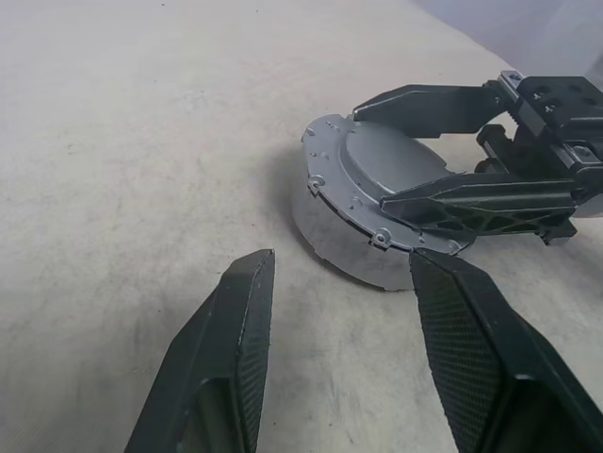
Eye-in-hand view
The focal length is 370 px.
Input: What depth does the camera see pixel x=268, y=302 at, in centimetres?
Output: Approx. 9.5 centimetres
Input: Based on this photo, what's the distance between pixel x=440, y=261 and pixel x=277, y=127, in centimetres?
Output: Approx. 16.5 centimetres
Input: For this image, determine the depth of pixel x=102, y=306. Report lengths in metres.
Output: Approx. 0.128 metres
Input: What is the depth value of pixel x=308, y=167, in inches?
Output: Approx. 6.0 inches
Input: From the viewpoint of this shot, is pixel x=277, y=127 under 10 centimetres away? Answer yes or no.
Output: No
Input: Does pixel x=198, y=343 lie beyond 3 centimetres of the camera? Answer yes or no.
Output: Yes
